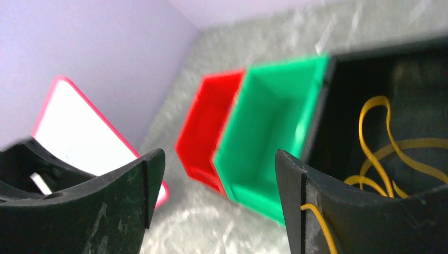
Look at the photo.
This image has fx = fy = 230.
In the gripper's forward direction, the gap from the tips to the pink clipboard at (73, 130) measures 205 millimeters.
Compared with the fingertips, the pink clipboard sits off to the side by 307 millimeters to the left.
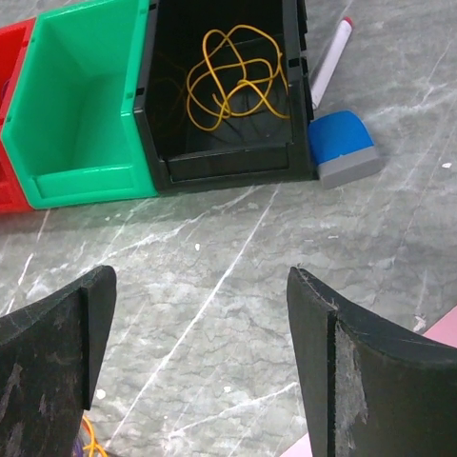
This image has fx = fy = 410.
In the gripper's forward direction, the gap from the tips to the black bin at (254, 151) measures 149 millimeters.
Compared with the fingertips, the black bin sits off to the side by 33 millimeters to the right.
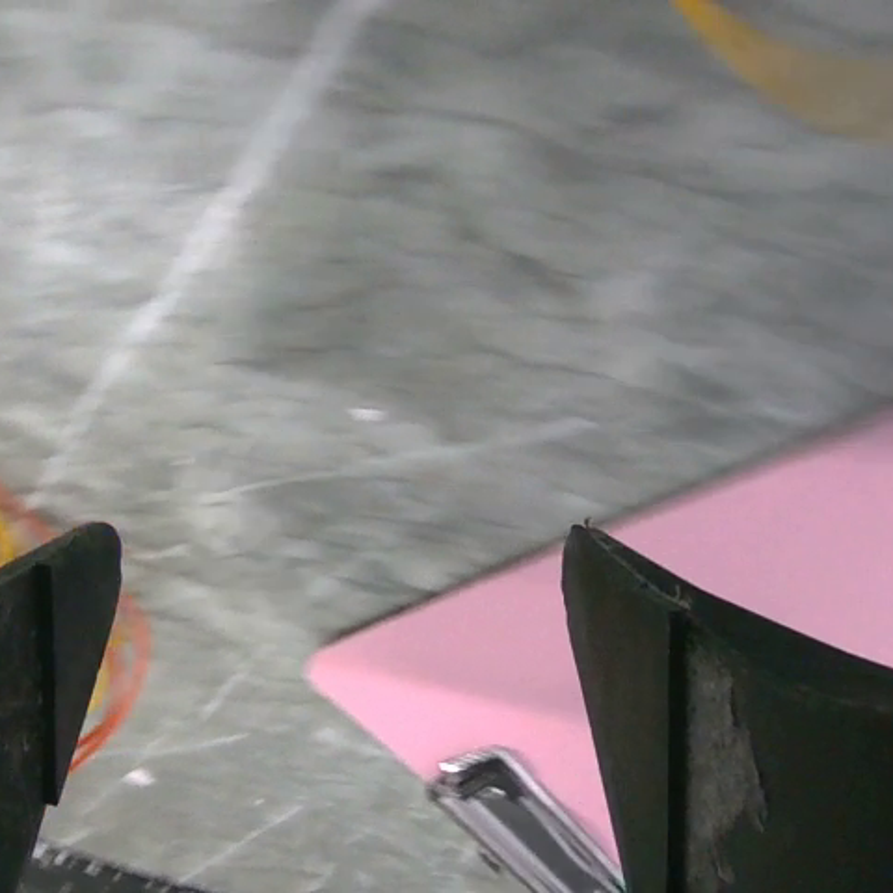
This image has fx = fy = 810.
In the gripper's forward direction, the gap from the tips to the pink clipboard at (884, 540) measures 14 millimeters.
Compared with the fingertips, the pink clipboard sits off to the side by 117 millimeters to the right.
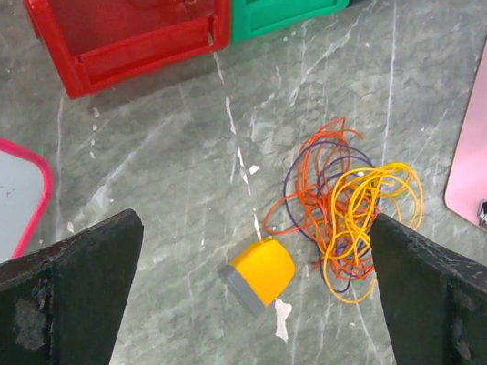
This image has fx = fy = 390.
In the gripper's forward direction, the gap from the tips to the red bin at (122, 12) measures 194 millimeters.
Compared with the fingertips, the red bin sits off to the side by 106 millimeters to the left.
